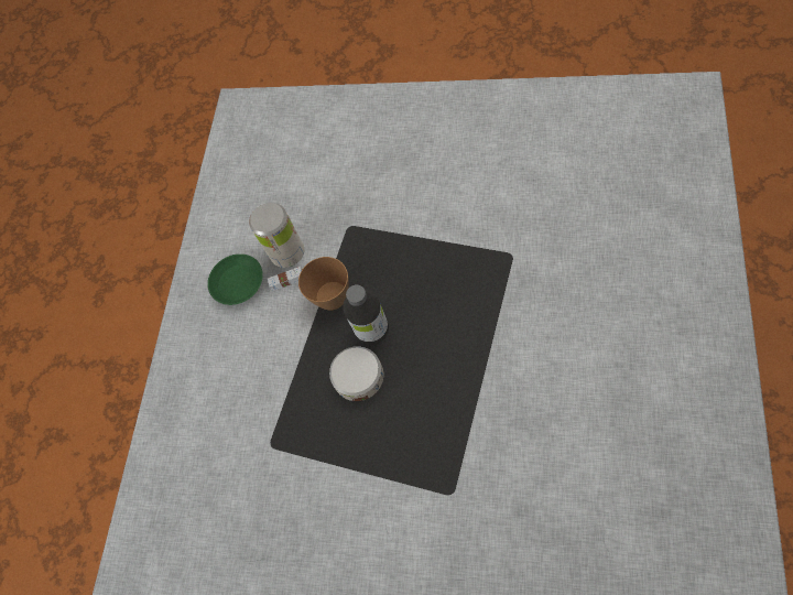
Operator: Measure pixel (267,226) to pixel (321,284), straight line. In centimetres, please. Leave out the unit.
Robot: 14.4
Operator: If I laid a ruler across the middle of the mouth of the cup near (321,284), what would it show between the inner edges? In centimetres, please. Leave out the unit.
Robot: 8.3
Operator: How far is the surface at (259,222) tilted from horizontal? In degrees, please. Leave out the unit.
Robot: 0
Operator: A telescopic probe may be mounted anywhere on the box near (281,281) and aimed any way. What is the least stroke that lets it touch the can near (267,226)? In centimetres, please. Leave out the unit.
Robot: 1.5
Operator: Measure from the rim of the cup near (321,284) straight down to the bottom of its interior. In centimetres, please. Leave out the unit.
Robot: 6.3
